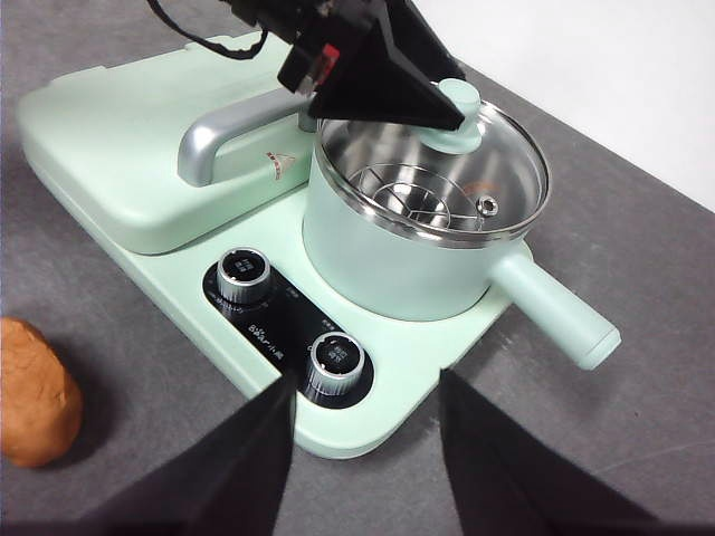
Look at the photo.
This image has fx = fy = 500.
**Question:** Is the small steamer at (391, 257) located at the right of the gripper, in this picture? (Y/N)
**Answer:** Y

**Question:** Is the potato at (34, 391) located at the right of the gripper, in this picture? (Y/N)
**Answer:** N

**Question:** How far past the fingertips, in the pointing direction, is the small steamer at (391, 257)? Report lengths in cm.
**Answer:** 18.1 centimeters

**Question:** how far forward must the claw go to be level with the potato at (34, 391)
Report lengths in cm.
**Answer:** 12.9 centimeters

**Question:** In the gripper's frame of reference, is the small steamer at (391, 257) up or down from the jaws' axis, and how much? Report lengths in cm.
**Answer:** down 3.3 centimeters

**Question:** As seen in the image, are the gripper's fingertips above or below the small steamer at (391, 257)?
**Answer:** below

